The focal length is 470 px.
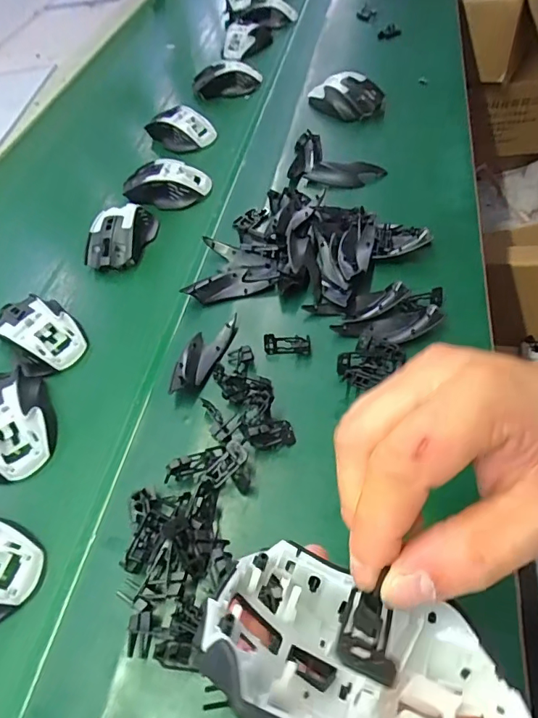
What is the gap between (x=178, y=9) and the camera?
1.114m

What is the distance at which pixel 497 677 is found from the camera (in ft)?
0.565

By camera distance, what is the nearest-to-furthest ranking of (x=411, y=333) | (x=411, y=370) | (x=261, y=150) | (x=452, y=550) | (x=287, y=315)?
(x=452, y=550)
(x=411, y=370)
(x=411, y=333)
(x=287, y=315)
(x=261, y=150)

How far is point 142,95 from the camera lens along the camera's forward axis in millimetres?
1319

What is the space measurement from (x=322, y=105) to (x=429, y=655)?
2.215 ft

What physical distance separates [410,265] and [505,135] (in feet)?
3.427

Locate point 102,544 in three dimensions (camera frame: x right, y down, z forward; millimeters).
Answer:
(-126, 140, 352)

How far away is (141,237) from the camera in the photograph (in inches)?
21.65

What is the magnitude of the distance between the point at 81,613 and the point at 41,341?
0.252 meters

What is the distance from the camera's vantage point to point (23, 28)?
1003 millimetres

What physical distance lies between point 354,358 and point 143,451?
19.9 centimetres

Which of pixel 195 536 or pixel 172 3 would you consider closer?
pixel 195 536

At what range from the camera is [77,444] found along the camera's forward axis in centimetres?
41.0

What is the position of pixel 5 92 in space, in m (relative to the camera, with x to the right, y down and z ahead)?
(-0.471, -0.476, 0.832)

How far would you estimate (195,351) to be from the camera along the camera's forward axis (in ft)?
1.451

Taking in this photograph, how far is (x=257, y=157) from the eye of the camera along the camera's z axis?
0.626m

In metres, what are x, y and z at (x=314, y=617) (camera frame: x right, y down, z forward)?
(0.020, 0.113, 0.203)

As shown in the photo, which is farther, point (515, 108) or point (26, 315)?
point (515, 108)

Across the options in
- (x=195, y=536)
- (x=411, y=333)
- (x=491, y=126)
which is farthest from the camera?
(x=491, y=126)

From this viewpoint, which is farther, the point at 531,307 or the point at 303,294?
the point at 531,307

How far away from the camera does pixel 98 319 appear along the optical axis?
50.0 cm

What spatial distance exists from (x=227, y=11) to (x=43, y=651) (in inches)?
41.09

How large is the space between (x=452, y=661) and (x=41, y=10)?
4.515 feet
